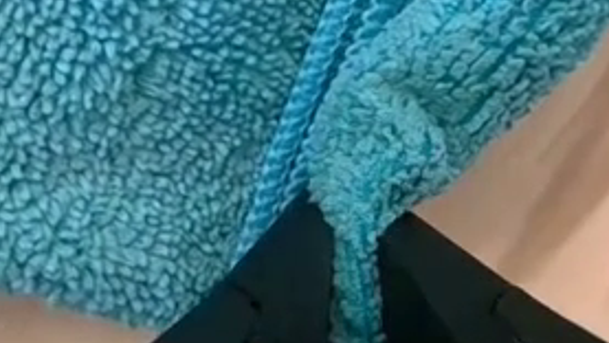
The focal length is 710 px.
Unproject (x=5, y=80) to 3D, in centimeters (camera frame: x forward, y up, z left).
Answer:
(9.2, 1.2, 3.9)

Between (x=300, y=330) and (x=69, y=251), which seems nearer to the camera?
(x=300, y=330)

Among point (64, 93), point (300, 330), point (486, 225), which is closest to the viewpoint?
point (300, 330)

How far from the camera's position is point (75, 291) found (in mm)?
103

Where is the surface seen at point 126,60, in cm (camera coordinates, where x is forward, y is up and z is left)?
(9.7, 1.5, 2.5)

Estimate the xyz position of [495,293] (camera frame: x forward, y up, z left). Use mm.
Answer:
(75, -12, -20)

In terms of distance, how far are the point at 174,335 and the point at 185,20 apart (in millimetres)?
49

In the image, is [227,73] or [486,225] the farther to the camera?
[486,225]

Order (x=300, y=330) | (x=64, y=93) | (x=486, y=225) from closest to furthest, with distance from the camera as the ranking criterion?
(x=300, y=330) → (x=64, y=93) → (x=486, y=225)

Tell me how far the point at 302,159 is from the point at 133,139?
2.4 centimetres

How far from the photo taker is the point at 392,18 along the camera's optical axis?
10.2 centimetres

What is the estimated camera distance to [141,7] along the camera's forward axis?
9.6cm

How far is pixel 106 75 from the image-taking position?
0.097 metres

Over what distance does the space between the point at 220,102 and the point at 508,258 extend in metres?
0.071

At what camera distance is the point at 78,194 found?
0.100 metres

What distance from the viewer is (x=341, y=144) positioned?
0.322 feet

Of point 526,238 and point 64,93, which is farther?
point 526,238

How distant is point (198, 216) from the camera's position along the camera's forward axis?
0.355 feet

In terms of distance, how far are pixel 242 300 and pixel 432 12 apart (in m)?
0.051

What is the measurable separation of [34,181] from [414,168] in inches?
2.03

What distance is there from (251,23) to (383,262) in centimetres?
3.9

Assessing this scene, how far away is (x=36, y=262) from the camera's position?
0.326ft

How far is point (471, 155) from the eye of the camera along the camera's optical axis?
0.348 ft
